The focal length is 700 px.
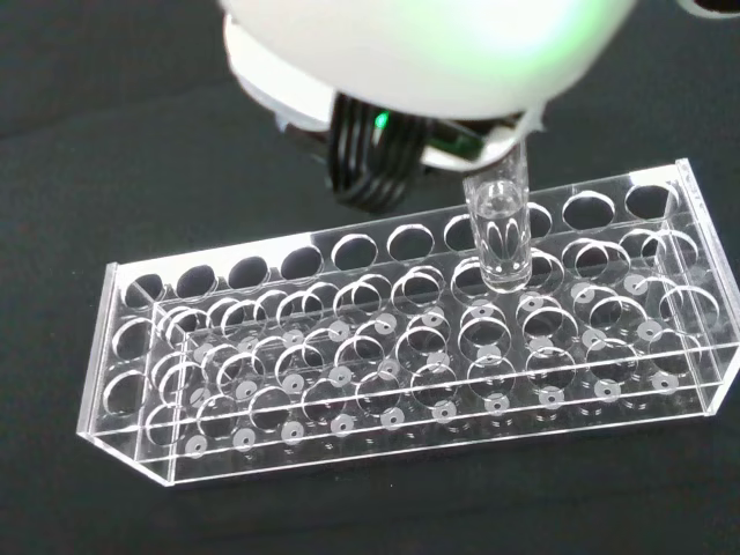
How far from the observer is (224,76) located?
1.567ft

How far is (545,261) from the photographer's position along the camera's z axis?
32.8 centimetres

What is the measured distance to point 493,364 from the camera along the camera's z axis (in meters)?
0.306

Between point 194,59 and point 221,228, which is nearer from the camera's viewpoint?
point 221,228

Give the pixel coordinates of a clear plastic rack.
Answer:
(405,348)

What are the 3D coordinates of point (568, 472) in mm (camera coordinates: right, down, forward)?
(83, 82, 301)

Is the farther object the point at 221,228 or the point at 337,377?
the point at 221,228

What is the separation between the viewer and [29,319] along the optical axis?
40.8cm

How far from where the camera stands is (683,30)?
1.344 feet

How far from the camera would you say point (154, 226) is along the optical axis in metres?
0.423

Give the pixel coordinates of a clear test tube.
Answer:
(503,237)

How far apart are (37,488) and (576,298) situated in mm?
275

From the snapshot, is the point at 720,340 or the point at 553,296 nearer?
the point at 720,340

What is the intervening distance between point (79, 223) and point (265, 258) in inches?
7.28

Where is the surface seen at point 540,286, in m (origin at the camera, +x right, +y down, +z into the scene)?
(0.077, 0.004, 0.324)

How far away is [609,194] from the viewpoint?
0.288 m

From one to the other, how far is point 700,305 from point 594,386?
0.062 meters

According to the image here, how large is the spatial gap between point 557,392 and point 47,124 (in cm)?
38.9

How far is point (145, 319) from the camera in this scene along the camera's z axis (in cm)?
31.5
